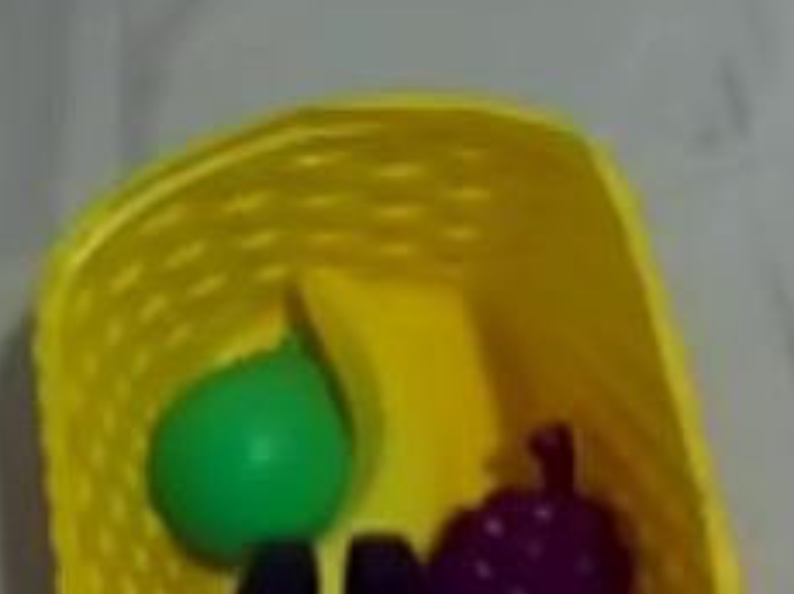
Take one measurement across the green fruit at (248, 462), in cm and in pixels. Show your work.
Real span ≈ 7.1 cm
Edges: (157, 510), (344, 412)
Apparent span = √((344 − 157)² + (510 − 412)²) = 211 px
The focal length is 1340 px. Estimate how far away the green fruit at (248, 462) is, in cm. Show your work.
Depth = focal length × real span / apparent span = 1340 × 7.1 / 211 = 45.1 cm
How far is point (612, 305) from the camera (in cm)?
41.7
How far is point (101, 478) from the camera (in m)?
0.415
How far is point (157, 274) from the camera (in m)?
0.461
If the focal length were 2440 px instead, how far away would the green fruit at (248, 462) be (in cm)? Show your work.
Depth = focal length × real span / apparent span = 2440 × 7.1 / 211 = 82.1 cm
